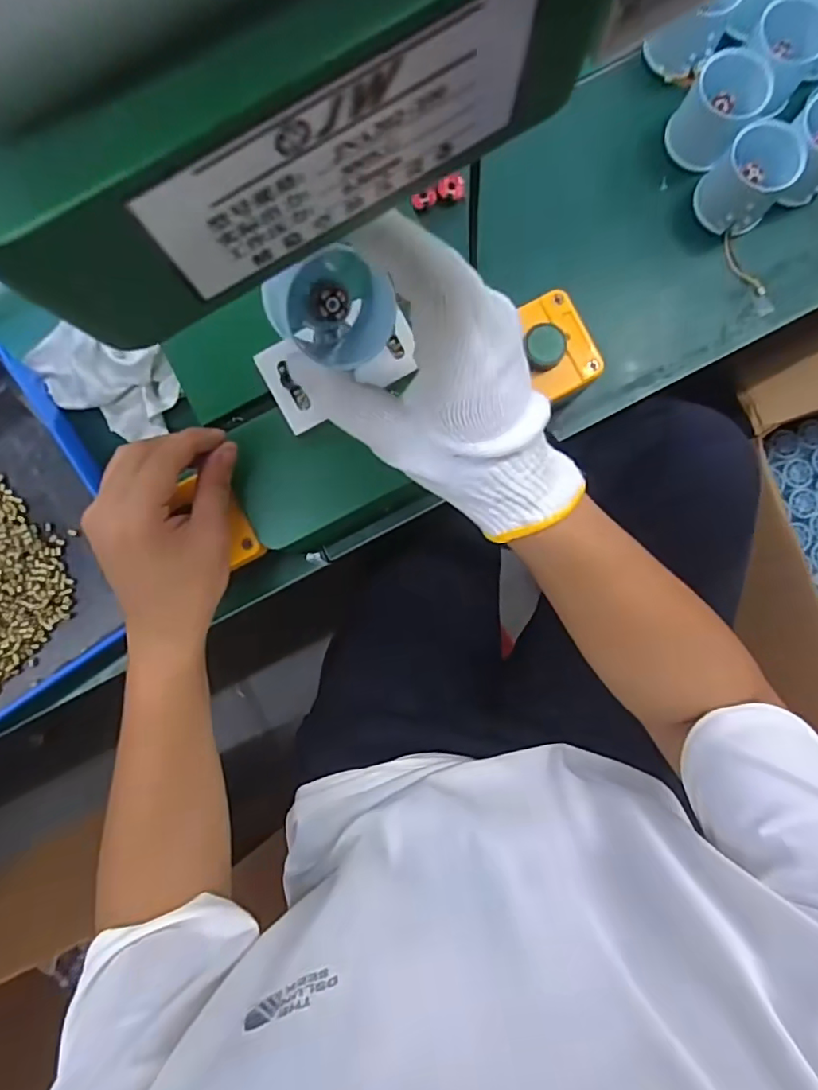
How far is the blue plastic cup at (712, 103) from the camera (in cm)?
41.2
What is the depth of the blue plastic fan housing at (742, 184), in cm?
41.4
